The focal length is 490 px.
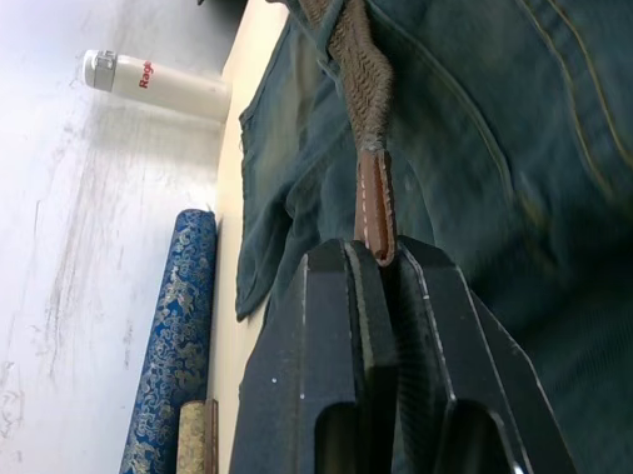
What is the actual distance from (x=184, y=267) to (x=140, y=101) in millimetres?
296

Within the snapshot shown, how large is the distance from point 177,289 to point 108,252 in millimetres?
133

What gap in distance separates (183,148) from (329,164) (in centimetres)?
54.4

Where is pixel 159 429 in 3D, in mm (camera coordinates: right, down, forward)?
(-171, 209, 531)

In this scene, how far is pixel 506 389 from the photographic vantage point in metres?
0.060

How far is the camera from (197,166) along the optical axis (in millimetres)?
785

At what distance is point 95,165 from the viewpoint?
73.3cm

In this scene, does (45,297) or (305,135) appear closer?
(305,135)

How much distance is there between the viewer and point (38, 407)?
562 mm

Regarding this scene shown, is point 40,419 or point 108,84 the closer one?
point 40,419

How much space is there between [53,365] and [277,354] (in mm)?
623

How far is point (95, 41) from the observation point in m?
0.828

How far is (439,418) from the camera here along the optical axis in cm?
6.0

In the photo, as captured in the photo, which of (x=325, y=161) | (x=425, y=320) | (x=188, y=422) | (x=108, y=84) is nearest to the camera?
(x=425, y=320)

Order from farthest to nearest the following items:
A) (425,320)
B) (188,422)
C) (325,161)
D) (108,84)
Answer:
1. (108,84)
2. (188,422)
3. (325,161)
4. (425,320)

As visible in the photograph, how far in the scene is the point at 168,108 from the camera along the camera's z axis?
0.779m

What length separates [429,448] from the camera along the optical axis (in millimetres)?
62

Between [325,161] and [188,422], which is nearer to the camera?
[325,161]

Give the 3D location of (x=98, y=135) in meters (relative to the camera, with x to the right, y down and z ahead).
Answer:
(-0.331, -0.153, 0.755)

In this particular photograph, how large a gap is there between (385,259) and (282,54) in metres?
0.454

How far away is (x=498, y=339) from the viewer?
66mm

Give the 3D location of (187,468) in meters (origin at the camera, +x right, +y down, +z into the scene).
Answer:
(-0.131, 0.235, 0.494)

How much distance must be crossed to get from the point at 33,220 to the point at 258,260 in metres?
0.404
